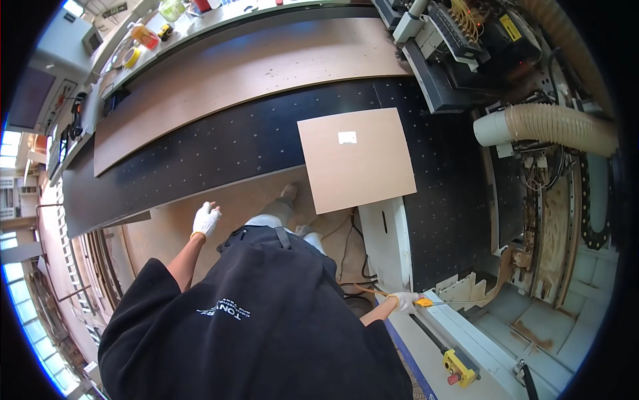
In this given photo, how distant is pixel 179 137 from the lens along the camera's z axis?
2.181 ft

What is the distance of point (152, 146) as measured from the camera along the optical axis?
2.175ft

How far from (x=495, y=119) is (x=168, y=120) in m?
1.177

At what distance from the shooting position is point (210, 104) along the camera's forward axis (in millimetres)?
652

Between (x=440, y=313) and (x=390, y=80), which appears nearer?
(x=440, y=313)

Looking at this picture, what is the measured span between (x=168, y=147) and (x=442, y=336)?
122.4 cm

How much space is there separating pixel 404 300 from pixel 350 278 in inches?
36.20

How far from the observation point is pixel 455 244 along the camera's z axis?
0.693 metres

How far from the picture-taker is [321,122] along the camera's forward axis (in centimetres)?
65.6

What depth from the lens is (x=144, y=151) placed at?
26.15 inches

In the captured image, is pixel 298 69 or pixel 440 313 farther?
pixel 298 69

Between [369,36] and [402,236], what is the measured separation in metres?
0.828

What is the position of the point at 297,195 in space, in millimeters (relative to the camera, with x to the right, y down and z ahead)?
(-100, -31, 1463)

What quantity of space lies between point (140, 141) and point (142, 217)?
930 mm

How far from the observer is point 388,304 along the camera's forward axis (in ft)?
1.834

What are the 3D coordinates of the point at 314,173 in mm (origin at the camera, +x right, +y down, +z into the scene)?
(8, -87, 663)

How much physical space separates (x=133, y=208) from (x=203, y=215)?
0.473 m

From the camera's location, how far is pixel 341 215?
5.020 ft

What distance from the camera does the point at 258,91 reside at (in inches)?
25.61

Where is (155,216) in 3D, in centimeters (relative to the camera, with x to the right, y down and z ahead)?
(-137.2, 14.4, 142.0)
